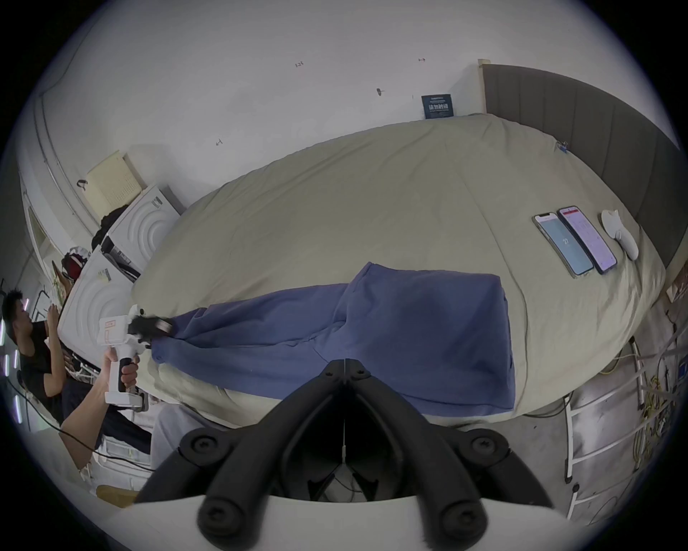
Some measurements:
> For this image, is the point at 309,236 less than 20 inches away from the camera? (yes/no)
Yes
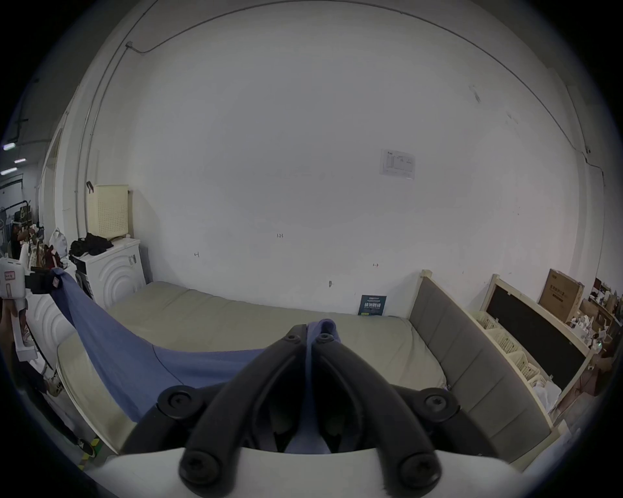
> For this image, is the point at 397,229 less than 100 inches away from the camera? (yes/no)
Yes
